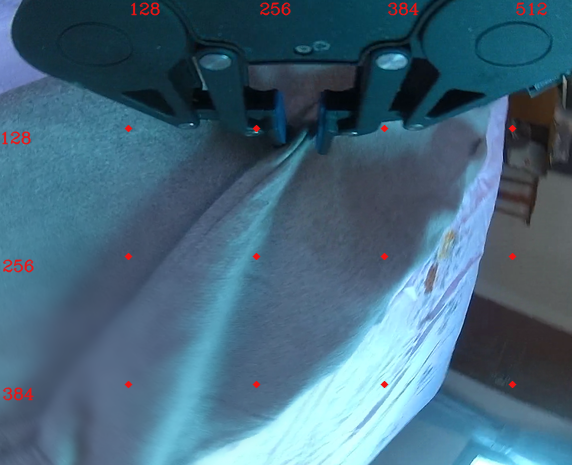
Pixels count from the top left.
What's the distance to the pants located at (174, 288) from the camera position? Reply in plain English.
Roughly 12.1cm from the viewpoint.
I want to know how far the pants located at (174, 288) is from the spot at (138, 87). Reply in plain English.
About 8.6cm apart.
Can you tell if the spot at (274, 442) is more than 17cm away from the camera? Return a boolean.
true
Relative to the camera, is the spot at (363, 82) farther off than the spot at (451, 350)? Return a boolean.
false
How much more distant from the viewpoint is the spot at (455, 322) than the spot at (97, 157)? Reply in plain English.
By about 64.7cm.
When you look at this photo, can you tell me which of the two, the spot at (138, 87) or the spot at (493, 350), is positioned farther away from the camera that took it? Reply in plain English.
I think the spot at (493, 350).
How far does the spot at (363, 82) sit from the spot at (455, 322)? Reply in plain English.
About 88.7cm, straight-line.
